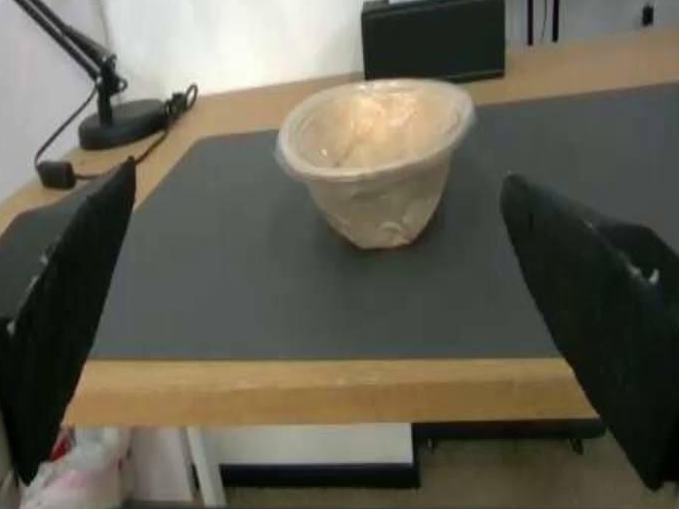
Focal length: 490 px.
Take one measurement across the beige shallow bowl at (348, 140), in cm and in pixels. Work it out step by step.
True size ~ 13.3 cm
Opposite edges: (288, 115), (445, 182)
Size in the image = sqrt((445 - 288)**2 + (182 - 115)**2) = 171 px
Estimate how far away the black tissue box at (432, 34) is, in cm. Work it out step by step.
True size ~ 19.5 cm
Opposite edges: (362, 39), (505, 30)
Size in the image = sqrt((505 - 362)**2 + (39 - 30)**2) = 143 px
Distance = focal length * true size / size in the image = 490 * 19.5 / 143 = 66.8 cm
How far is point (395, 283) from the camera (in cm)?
34.2
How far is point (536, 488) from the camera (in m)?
1.114
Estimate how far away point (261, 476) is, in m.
1.209
